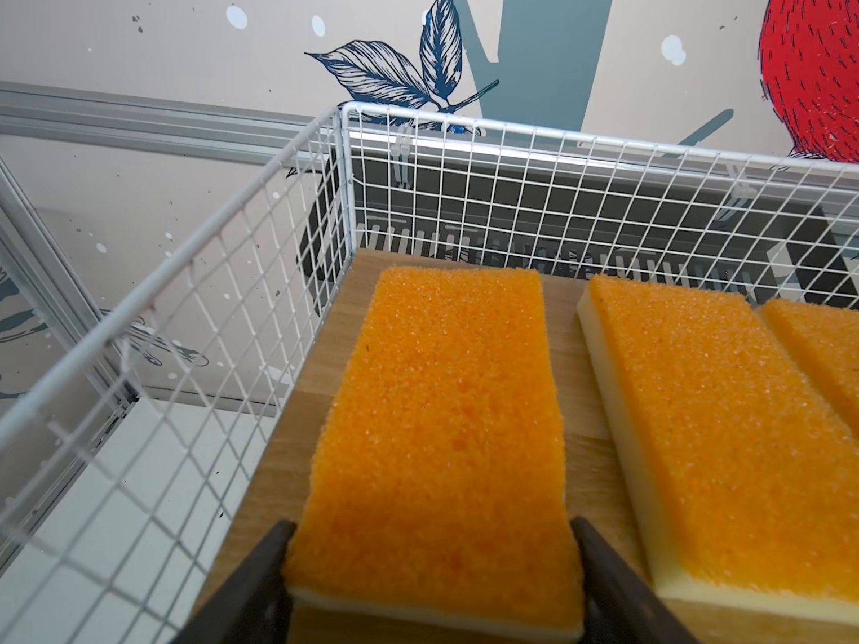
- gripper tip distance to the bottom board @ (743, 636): 9 centimetres
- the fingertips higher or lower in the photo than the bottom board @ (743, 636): higher
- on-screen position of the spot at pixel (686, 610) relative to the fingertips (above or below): below
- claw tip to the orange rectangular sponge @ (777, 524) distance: 9 centimetres
